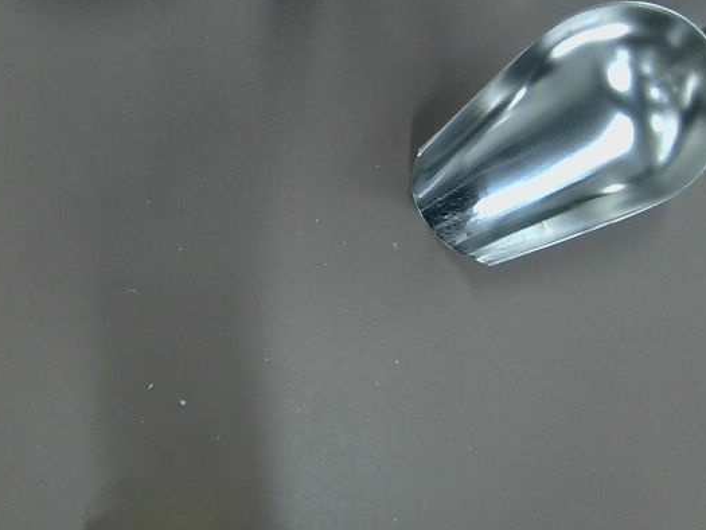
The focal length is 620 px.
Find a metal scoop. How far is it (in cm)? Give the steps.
Position in the image: (605, 119)
Edge pixels: (547, 33), (616, 220)
Size in the image = √((616 − 547)² + (220 − 33)²) = 199 px
Actual size ≈ 9.7 cm
Distance from the camera = focal length × actual size ÷ size in the image = 620 × 9.7 ÷ 199 = 30.2 cm
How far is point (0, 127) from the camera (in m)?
0.331
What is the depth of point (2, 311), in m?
0.334
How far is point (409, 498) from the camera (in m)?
0.335
